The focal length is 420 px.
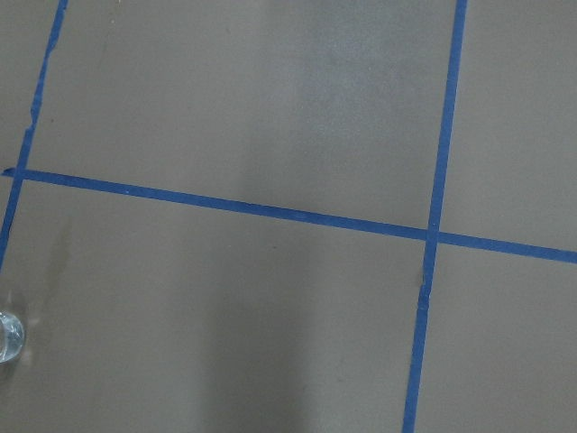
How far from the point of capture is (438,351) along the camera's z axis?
0.366m

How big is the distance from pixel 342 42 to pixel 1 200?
0.368 m

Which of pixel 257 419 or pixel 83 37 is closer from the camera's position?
pixel 257 419

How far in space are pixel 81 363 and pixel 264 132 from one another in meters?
0.275

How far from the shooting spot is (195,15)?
42.0 cm

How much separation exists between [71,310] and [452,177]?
0.375 m

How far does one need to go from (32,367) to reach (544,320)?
465mm

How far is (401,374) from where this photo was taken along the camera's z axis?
1.198 ft

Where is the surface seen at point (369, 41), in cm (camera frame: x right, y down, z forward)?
(7.7, -16.9, 40.5)

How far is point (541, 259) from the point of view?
37.0 cm

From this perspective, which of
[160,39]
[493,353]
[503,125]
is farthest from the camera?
[160,39]

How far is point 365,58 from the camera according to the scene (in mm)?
403

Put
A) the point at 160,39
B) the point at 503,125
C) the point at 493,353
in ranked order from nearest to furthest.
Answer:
the point at 493,353
the point at 503,125
the point at 160,39

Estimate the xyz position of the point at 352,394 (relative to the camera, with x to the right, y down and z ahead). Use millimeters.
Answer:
(55, 158, 366)

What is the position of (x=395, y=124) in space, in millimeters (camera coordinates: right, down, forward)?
(100, -86, 393)

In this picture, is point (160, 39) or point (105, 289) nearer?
point (105, 289)

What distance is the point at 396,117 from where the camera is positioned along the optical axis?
0.394m

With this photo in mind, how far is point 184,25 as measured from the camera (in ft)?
1.376

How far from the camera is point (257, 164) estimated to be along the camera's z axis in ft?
1.303

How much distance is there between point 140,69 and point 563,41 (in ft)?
1.344

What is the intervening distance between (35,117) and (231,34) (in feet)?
0.699

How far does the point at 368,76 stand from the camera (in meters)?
0.401

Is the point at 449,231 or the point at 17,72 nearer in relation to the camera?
the point at 449,231
